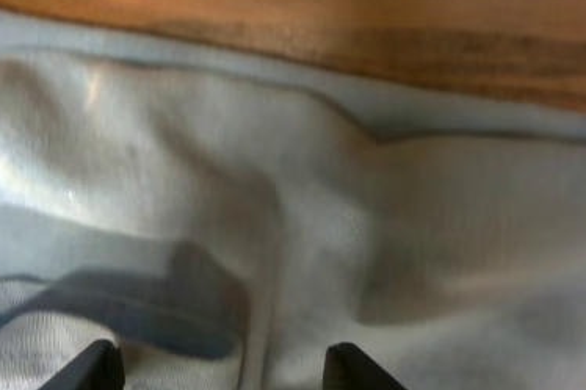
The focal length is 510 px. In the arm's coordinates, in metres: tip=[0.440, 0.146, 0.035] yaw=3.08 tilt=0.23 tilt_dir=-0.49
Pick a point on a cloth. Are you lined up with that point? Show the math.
Cloth: pixel (25, 185)
Going straight down, the gripper lands at: (246, 292)
Gap right in the picture ≈ -0.053 m
Gap up in the picture ≈ 0.024 m
Picture right, in the arm's axes = (cos(yaw), sin(yaw)) = (cos(3.08), sin(3.08)) = (-0.998, 0.062)
Picture up, in the arm's axes = (-sin(yaw), cos(yaw)) = (-0.062, -0.998)
Move = gap right × picture right + gap up × picture up = -0.053 × (-0.998, 0.062) + 0.024 × (-0.062, -0.998) = (0.051, -0.027) m
Target = tip + move = (0.440, 0.146) + (0.051, -0.027) = (0.491, 0.119) m
Length of the move = √(0.051² + (-0.027)²) = 0.058 m
Lined up (within 0.02 m)? 0.058 ≥ 0.02, so no
